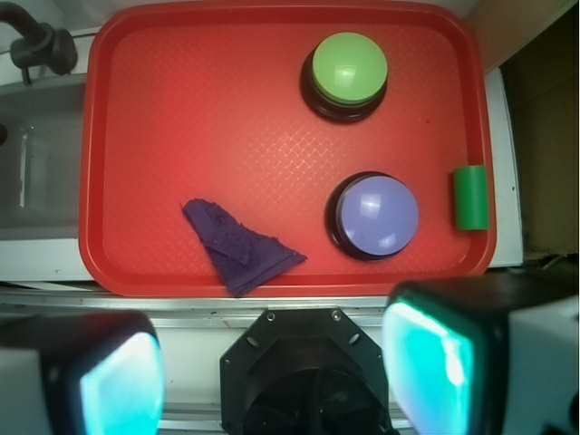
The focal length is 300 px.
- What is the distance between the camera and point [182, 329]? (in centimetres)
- 29.0 centimetres
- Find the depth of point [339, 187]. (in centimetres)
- 29.0 centimetres
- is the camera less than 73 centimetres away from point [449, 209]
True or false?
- true
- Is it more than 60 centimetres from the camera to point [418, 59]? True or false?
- false
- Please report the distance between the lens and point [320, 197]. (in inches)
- 11.7 inches
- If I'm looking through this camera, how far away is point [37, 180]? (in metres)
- 0.300 metres
